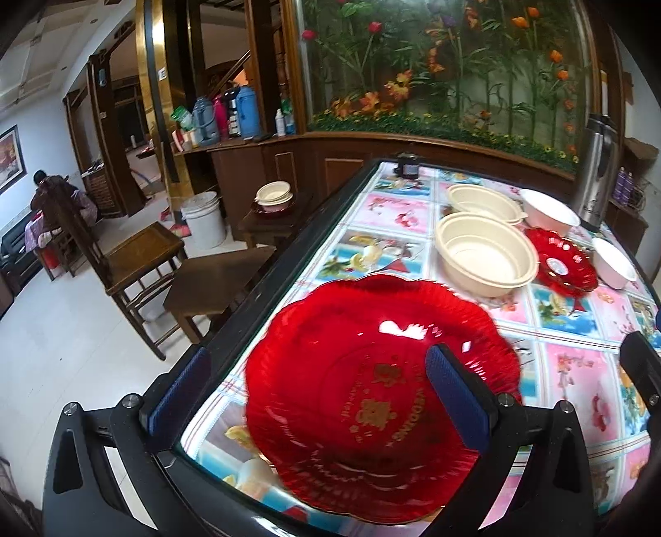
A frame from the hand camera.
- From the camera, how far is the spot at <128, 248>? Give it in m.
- Approximately 1.001 m.
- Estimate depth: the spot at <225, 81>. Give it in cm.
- Approximately 146.0 cm.
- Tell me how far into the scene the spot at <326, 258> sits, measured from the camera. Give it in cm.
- Approximately 33.7 cm.
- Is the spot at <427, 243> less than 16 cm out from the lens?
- No.
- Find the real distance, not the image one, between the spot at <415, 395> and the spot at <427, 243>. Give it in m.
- Approximately 0.235 m.
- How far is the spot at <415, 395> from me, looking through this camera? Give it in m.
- Approximately 0.179 m.
